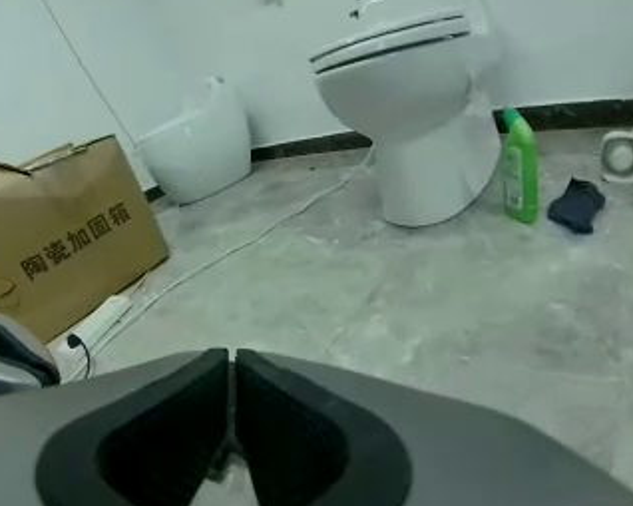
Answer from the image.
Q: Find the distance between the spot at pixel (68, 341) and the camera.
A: It's roughly 23.3 inches from the lens.
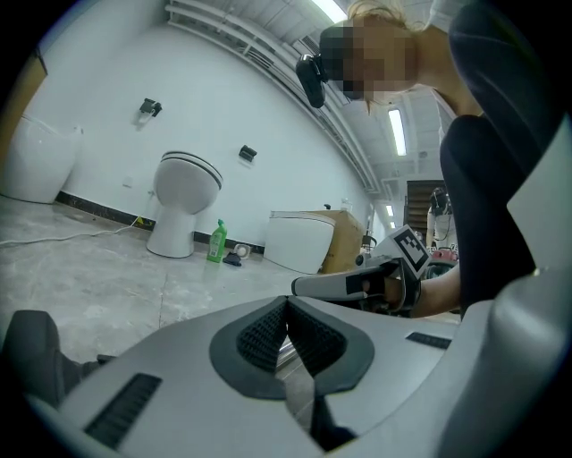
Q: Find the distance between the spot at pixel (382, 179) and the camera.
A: It's roughly 137.9 inches from the lens.
